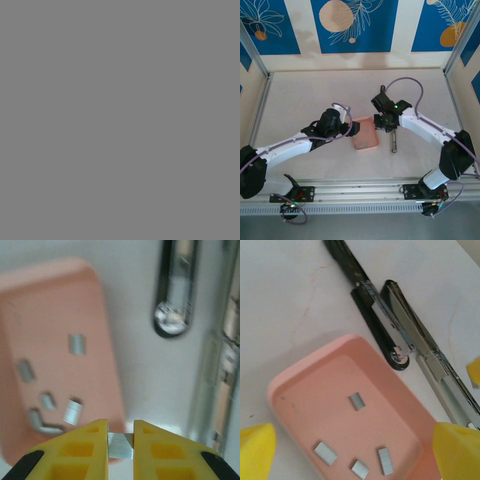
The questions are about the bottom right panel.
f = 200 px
### Are my fingertips within 40 centimetres of the long metal magazine rail at pixel (435, 367)?
Yes.

